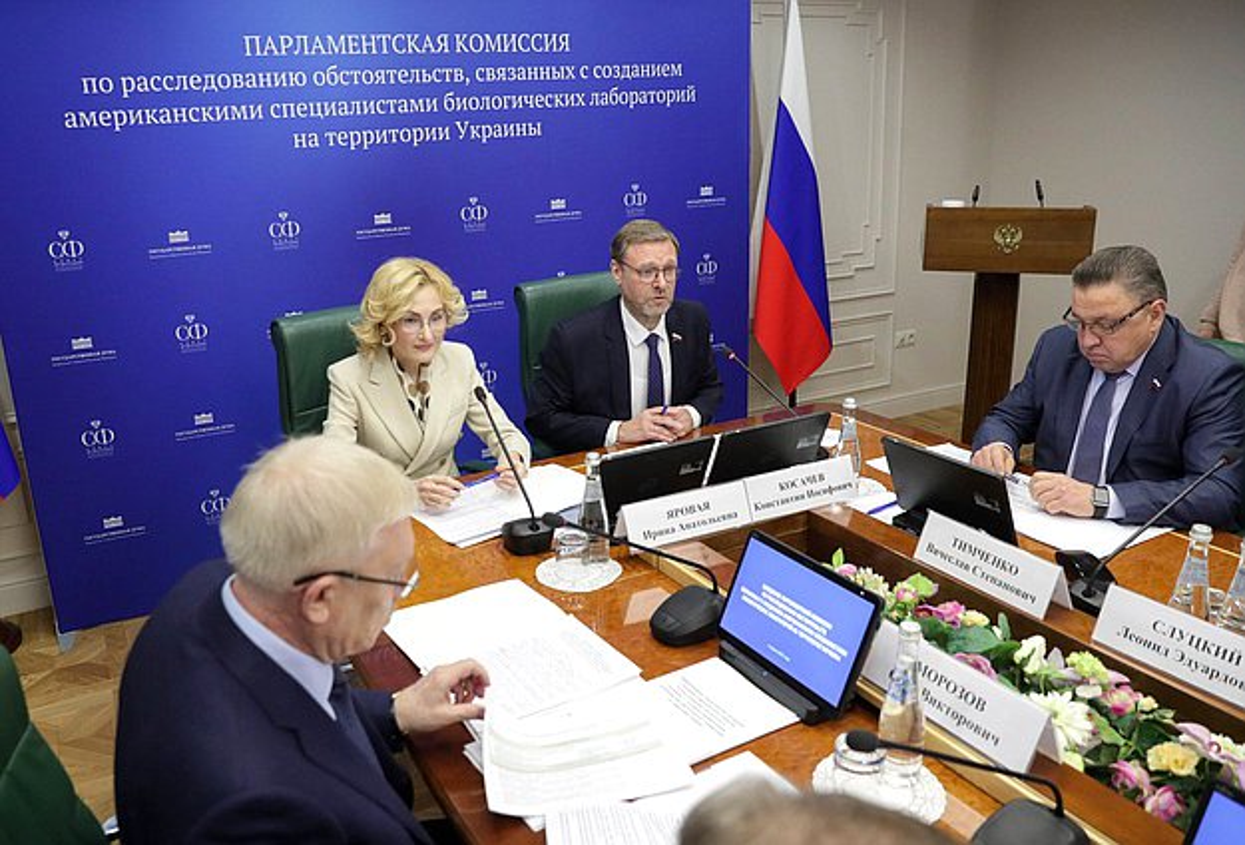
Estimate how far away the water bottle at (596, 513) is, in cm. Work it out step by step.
Edge pixels: (587, 454), (597, 561)
Physical span across the view ≈ 21.6 cm
Span in pixels = √((597 − 587)² + (561 − 454)²) = 107 px
Focal length ≈ 980 px
Distance = focal length × physical span / span in pixels = 980 × 21.6 / 107 = 197.8 cm
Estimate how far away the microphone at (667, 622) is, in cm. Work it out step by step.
Edge pixels: (555, 514), (683, 646)
Physical span across the view ≈ 30.2 cm
Span in pixels = √((683 − 555)² + (646 − 514)²) = 184 px
Distance = focal length × physical span / span in pixels = 980 × 30.2 / 184 = 160.8 cm
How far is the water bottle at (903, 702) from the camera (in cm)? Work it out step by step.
Edge pixels: (902, 621), (902, 785)
Physical span across the view ≈ 20.5 cm
Span in pixels = 785 − 621 = 164 px
Distance = focal length × physical span / span in pixels = 980 × 20.5 / 164 = 122.5 cm
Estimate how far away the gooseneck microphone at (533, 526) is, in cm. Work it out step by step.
Edge pixels: (484, 388), (516, 556)
Physical span across the view ≈ 34.8 cm
Span in pixels = √((516 − 484)² + (556 − 388)²) = 171 px
Distance = focal length × physical span / span in pixels = 980 × 34.8 / 171 = 199.4 cm
